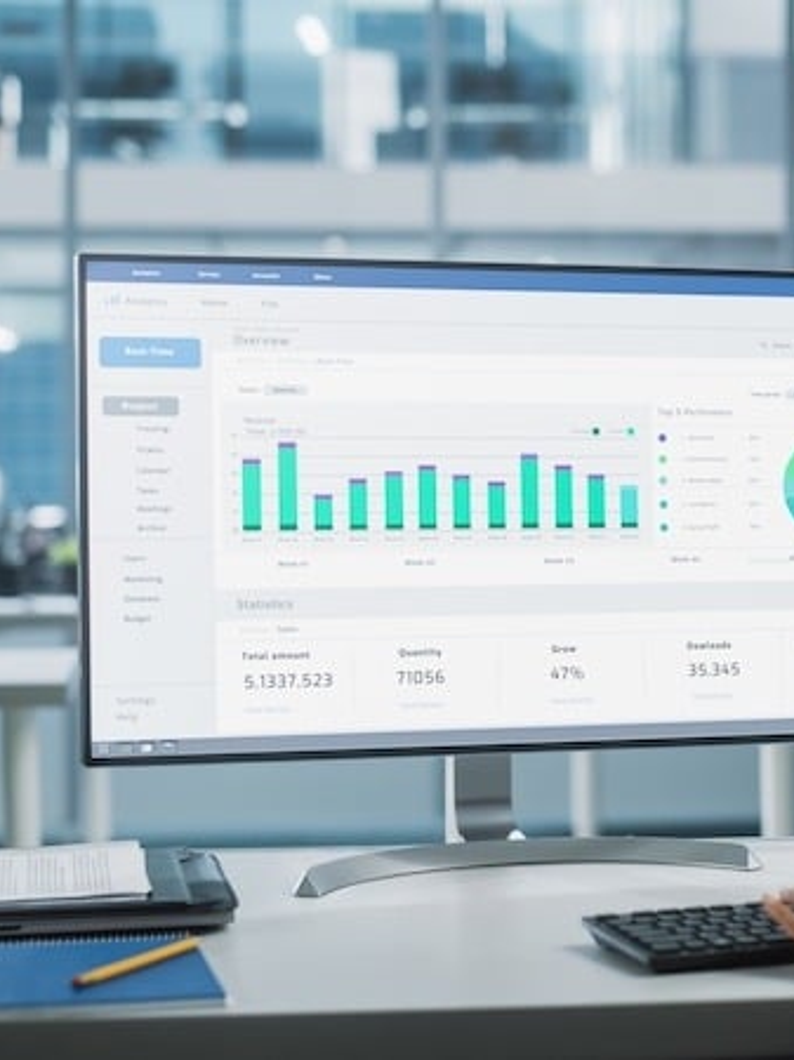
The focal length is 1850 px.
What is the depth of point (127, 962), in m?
1.198
